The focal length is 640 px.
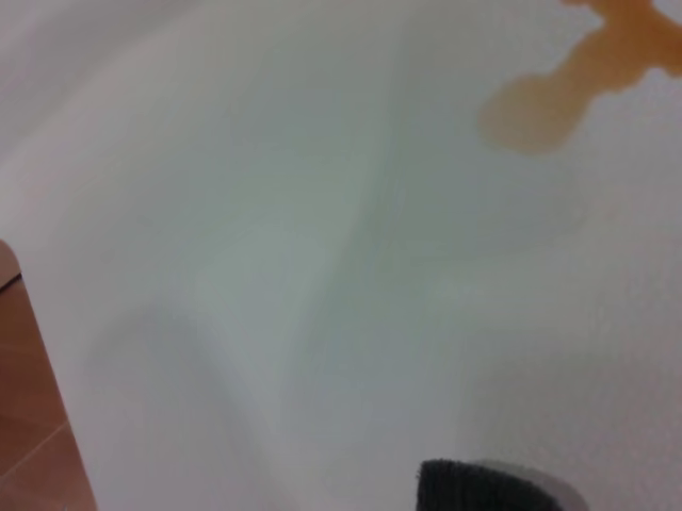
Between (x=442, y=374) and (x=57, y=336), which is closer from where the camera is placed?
(x=442, y=374)

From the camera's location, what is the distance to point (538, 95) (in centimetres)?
25.3

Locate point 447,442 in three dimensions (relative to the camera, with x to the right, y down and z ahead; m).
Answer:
(0.033, 0.063, 0.219)

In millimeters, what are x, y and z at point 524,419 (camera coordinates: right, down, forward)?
(58, 53, 212)

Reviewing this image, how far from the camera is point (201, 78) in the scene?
335mm

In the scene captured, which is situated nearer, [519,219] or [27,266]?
[519,219]

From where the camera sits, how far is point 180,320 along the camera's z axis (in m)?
0.28

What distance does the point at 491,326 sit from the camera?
0.745 ft

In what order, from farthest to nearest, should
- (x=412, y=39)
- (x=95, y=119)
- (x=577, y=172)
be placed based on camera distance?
(x=95, y=119) → (x=412, y=39) → (x=577, y=172)

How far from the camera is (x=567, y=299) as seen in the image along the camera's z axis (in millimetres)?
220

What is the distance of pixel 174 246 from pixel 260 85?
0.09 meters

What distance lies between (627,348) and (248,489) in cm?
14.2

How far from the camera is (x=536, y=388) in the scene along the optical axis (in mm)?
214

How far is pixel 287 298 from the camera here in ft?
0.87

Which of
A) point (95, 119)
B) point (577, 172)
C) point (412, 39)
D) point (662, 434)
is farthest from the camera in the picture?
point (95, 119)

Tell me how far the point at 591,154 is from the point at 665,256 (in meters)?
0.05

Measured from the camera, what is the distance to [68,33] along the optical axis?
0.39 meters

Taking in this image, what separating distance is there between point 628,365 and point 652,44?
0.12m

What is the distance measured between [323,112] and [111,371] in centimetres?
15.0

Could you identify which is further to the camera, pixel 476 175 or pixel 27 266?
pixel 27 266

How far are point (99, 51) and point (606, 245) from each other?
0.989ft

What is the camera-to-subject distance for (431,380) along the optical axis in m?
0.23

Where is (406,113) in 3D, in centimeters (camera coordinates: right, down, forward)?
(2.5, -6.1, 27.5)
